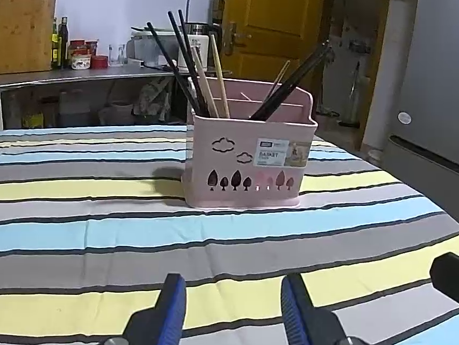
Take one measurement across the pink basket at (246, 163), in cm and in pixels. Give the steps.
Physical size ≈ 14.4 cm
Opposite edges: (186, 139), (308, 153)
Apparent size = √((308 − 186)² + (153 − 139)²) = 123 px
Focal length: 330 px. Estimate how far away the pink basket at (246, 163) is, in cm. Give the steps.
Depth = focal length × physical size / apparent size = 330 × 14.4 / 123 = 38.6 cm
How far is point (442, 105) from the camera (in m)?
1.06
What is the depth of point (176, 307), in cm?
10.2
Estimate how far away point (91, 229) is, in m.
0.31
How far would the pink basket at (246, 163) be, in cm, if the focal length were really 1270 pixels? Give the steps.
Depth = focal length × physical size / apparent size = 1270 × 14.4 / 123 = 148.7 cm
